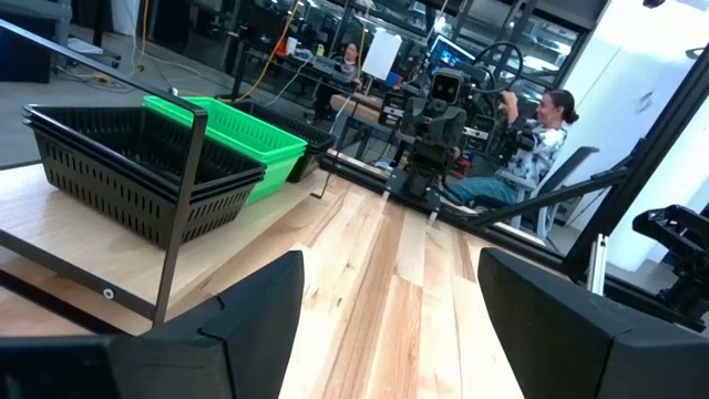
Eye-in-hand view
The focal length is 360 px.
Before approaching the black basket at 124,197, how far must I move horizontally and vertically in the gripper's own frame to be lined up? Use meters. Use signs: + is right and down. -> [-0.189, 0.033]
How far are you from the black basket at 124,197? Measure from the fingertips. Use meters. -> 0.249
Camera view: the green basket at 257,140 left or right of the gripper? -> left
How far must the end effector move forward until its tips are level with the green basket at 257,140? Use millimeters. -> 372
